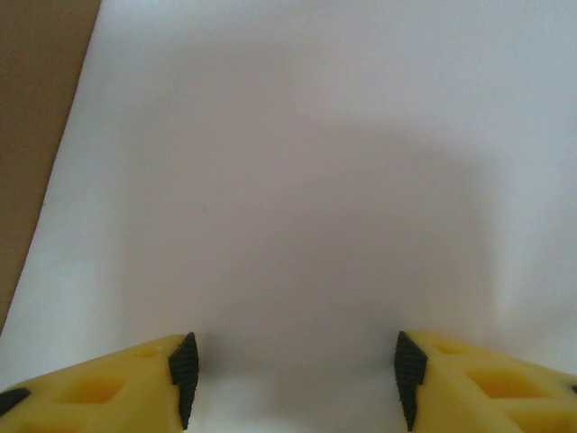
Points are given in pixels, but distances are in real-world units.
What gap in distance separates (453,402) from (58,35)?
0.442 ft

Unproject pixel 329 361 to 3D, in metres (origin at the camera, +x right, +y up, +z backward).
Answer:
(0.011, -0.037, -0.094)

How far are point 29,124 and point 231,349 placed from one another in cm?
8.5

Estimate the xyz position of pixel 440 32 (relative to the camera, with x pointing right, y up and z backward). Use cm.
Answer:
(4.1, 5.0, -9.4)

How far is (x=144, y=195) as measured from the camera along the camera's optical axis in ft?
0.341

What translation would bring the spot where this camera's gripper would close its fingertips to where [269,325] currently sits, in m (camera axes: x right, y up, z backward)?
(-0.007, 0.006, -0.002)

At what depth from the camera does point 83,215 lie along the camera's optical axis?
0.108 meters

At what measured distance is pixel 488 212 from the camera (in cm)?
9.0

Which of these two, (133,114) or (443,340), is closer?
(443,340)

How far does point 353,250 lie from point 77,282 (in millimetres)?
84

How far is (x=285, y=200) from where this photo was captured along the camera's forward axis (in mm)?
98

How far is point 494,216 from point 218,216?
0.240ft

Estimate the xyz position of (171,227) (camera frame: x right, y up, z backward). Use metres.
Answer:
(-0.033, -0.002, -0.102)

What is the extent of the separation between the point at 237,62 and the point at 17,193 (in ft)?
0.244

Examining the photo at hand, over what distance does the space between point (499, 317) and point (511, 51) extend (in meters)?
0.069

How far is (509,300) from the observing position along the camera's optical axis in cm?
8.9

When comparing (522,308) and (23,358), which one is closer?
(522,308)

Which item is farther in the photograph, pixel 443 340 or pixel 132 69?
pixel 132 69

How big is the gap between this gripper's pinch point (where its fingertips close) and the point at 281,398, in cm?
1.4

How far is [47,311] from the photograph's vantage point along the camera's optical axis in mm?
109

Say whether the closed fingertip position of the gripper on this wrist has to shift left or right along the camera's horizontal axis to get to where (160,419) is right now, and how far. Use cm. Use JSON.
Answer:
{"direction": "left", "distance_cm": 2.8}

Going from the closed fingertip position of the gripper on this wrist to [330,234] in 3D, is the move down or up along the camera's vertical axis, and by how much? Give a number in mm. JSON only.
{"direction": "up", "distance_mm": 31}

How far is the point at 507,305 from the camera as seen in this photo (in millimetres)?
89

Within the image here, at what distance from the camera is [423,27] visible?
0.095 metres

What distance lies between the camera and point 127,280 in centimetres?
10.4
